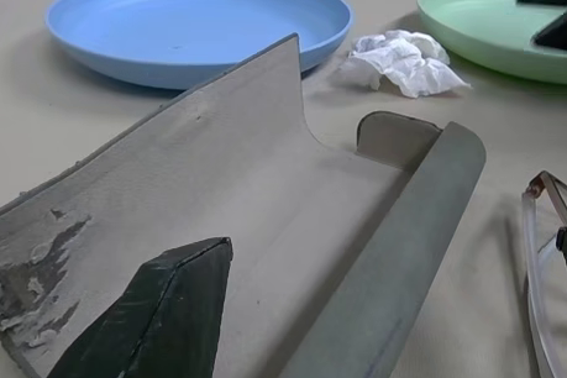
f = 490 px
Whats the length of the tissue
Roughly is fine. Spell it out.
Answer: sixty-six millimetres
